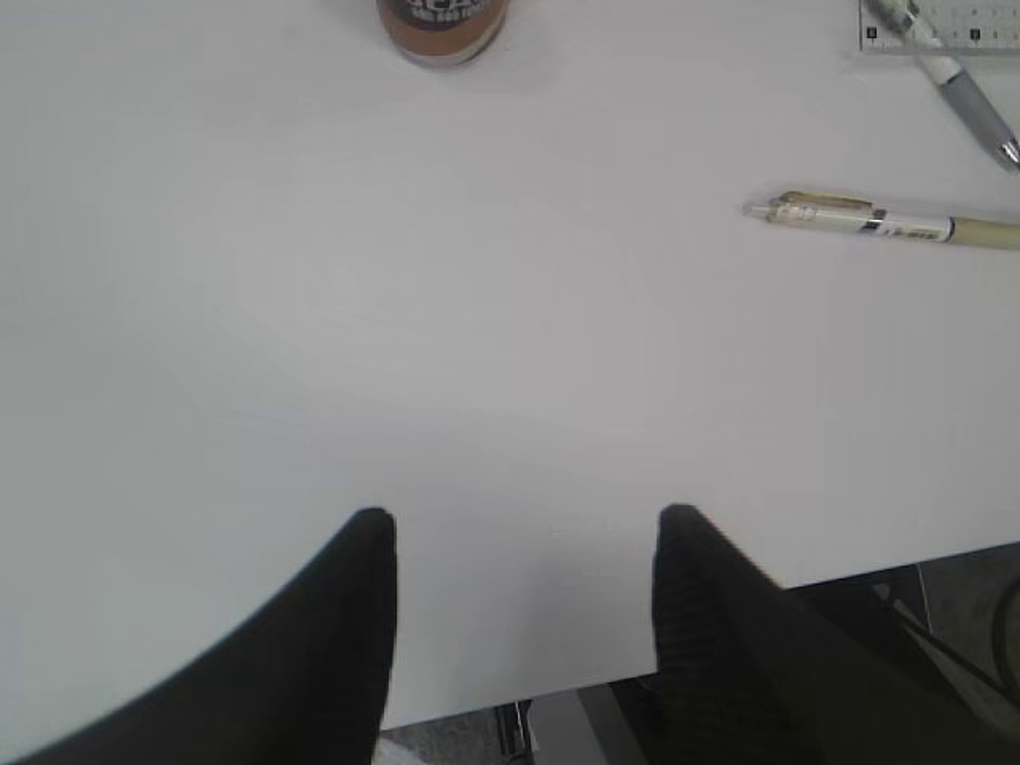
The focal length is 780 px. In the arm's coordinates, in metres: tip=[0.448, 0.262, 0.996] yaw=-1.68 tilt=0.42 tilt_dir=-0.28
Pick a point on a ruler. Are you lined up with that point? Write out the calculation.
Ruler: pixel (976, 27)
Where the gripper would land: (478, 450)
Gap right in the picture ≈ 0.231 m
Gap up in the picture ≈ 0.201 m
Picture right, in the arm's axes = (cos(yaw), sin(yaw)) = (cos(-1.68), sin(-1.68)) = (-0.109, -0.994)
Picture up, in the arm's axes = (-sin(yaw), cos(yaw)) = (0.994, -0.109)
Move = gap right × picture right + gap up × picture up = 0.231 × (-0.109, -0.994) + 0.201 × (0.994, -0.109) = (0.175, -0.252) m
Target = tip + move = (0.448, 0.262) + (0.175, -0.252) = (0.623, 0.010) m
Distance to move = √(0.175² + (-0.252)²) = 0.307 m
Lined up (within 0.02 m)? 0.307 ≥ 0.02, so no
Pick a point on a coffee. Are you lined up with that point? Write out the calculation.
Coffee: pixel (440, 32)
Where the gripper would land: (478, 450)
Gap right in the picture ≈ -0.020 m
Gap up in the picture ≈ 0.171 m
Picture right, in the arm's axes = (cos(yaw), sin(yaw)) = (cos(-1.68), sin(-1.68)) = (-0.109, -0.994)
Picture up, in the arm's axes = (-sin(yaw), cos(yaw)) = (0.994, -0.109)
Move = gap right × picture right + gap up × picture up = -0.020 × (-0.109, -0.994) + 0.171 × (0.994, -0.109) = (0.172, 0.001) m
Target = tip + move = (0.448, 0.262) + (0.172, 0.001) = (0.620, 0.263) m
Distance to move = √(0.172² + 0.001²) = 0.172 m
Lined up (within 0.02 m)? 0.172 ≥ 0.02, so no
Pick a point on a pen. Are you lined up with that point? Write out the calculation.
Pen: pixel (990, 134)
Where the gripper would land: (478, 450)
Gap right in the picture ≈ 0.237 m
Gap up in the picture ≈ 0.151 m
Picture right, in the arm's axes = (cos(yaw), sin(yaw)) = (cos(-1.68), sin(-1.68)) = (-0.109, -0.994)
Picture up, in the arm's axes = (-sin(yaw), cos(yaw)) = (0.994, -0.109)
Move = gap right × picture right + gap up × picture up = 0.237 × (-0.109, -0.994) + 0.151 × (0.994, -0.109) = (0.124, -0.252) m
Target = tip + move = (0.448, 0.262) + (0.124, -0.252) = (0.572, 0.010) m
Distance to move = √(0.124² + (-0.252)²) = 0.281 m
Lined up (within 0.02 m)? 0.281 ≥ 0.02, so no
